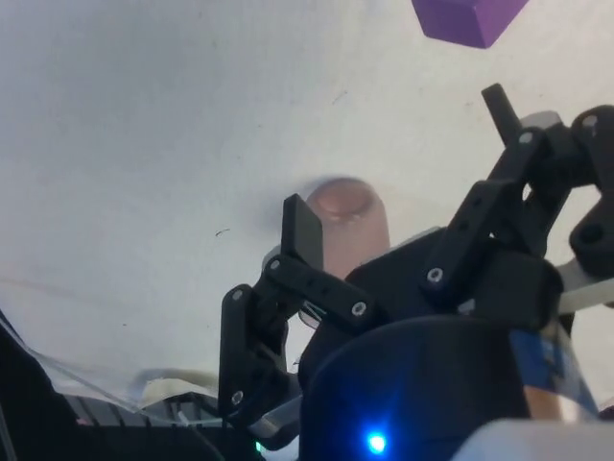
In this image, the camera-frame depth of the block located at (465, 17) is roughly 11.3 in.
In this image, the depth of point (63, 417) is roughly 35.7 in.
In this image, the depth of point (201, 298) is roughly 22.9 in.
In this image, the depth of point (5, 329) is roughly 25.7 in.
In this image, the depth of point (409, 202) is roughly 17.9 in.
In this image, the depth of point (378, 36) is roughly 12.9 in.
